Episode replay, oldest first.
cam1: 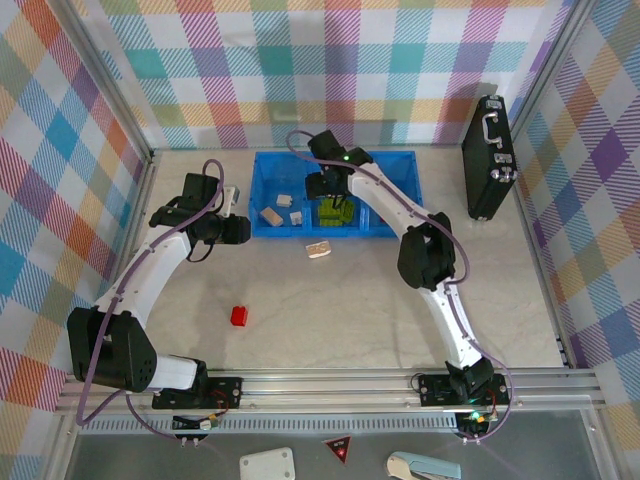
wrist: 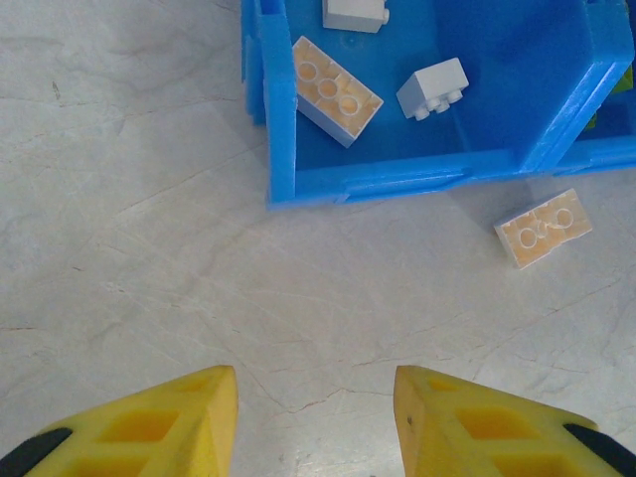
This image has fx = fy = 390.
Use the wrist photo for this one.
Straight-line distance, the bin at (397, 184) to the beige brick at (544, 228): 4.7 inches.
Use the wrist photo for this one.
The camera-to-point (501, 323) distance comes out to 10.7 inches.
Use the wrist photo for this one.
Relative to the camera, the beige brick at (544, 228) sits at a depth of 10.2 inches.
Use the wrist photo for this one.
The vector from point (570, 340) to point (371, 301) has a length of 6.1 inches.
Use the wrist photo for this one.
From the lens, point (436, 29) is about 10.9 inches away.
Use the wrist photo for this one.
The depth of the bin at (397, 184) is 8.5 inches.
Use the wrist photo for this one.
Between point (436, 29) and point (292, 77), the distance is 7.4 inches.
